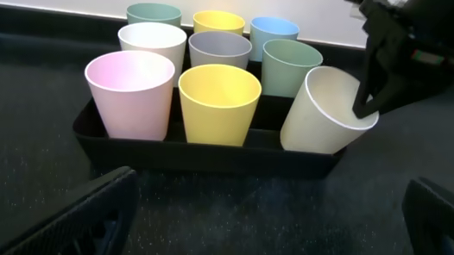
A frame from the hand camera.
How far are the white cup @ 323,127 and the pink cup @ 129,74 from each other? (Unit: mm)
196 mm

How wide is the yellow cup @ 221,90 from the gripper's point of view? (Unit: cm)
6.5 cm

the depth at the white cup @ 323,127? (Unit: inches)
9.6 in

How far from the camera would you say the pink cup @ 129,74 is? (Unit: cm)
28.1 cm

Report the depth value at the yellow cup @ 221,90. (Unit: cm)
28.7 cm

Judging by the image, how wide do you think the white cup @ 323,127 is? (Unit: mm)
65 mm

